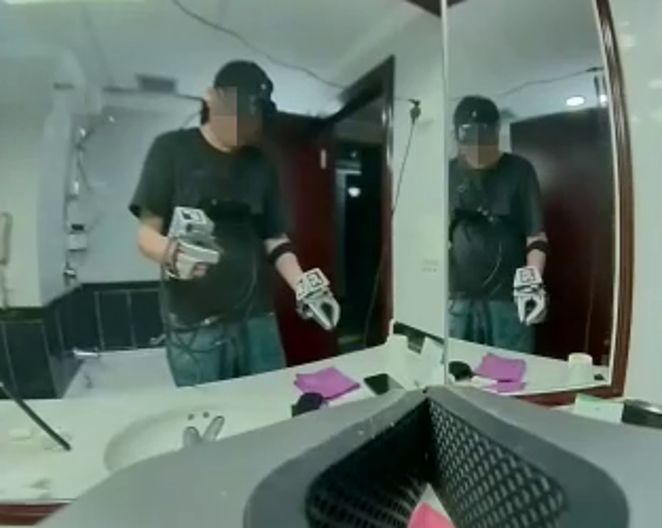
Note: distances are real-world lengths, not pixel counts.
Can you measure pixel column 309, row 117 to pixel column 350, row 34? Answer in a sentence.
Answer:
The straight-line distance between pixel column 309, row 117 and pixel column 350, row 34 is 60.8 centimetres.
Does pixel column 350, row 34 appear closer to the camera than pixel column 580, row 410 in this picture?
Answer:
No
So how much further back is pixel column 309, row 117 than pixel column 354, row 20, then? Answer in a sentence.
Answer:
The range offset of pixel column 309, row 117 beyond pixel column 354, row 20 is 65.7 centimetres.
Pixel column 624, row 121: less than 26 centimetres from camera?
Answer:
No
